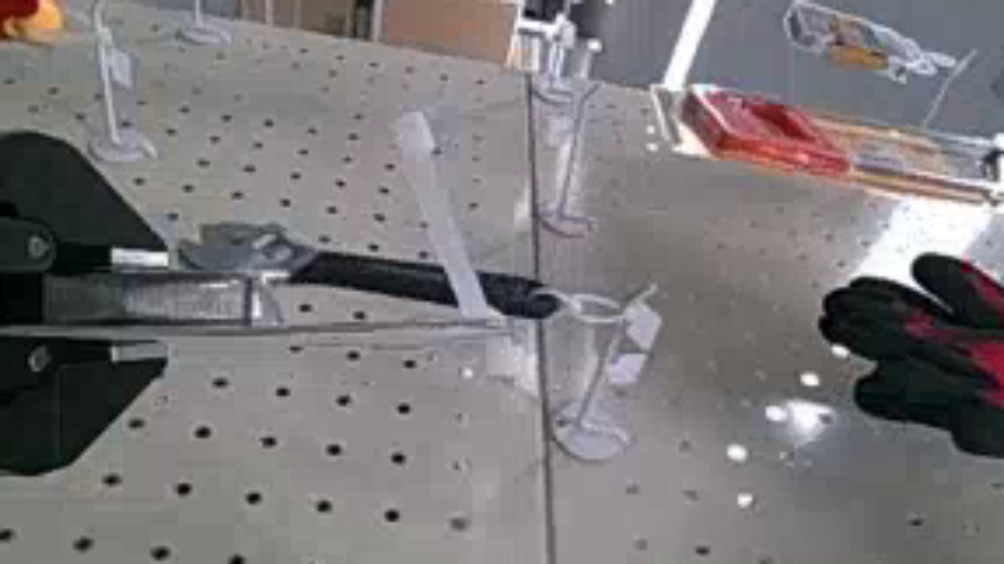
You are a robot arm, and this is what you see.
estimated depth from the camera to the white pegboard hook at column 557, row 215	0.497m.
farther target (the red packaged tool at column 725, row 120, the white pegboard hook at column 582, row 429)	The red packaged tool.
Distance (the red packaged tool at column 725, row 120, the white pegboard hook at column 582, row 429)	0.210m.
